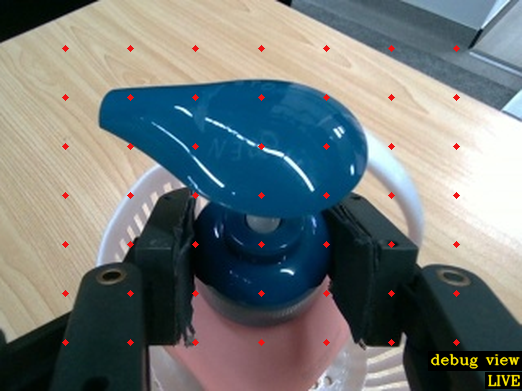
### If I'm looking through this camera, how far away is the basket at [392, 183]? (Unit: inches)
4.2 inches

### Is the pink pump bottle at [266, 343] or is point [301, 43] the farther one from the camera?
point [301, 43]

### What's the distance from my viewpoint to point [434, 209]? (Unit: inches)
10.5 inches

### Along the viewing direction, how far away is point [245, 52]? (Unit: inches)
14.3 inches

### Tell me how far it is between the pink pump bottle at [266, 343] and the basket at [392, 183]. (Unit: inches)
2.3 inches

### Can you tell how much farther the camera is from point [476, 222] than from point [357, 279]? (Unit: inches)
7.2 inches

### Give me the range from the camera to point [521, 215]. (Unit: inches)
10.5 inches

